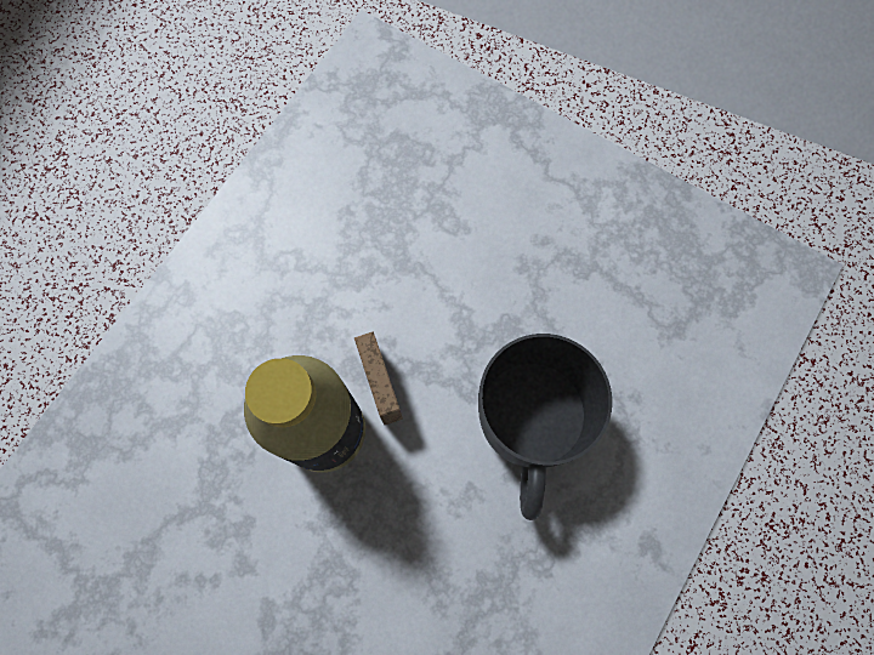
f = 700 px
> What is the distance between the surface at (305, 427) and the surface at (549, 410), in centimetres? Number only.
17.0
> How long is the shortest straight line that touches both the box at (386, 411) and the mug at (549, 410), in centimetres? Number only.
4.6
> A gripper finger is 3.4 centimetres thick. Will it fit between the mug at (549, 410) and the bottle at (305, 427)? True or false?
true
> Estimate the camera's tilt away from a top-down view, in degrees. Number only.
16
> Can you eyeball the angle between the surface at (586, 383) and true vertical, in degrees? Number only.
4
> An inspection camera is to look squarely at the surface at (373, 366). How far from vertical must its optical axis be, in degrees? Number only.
0
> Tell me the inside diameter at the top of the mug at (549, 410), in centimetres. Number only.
7.0
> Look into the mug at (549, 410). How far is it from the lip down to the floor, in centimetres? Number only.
5.4
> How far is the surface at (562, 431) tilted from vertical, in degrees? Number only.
90
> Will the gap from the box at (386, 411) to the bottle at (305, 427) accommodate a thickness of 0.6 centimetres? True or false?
true
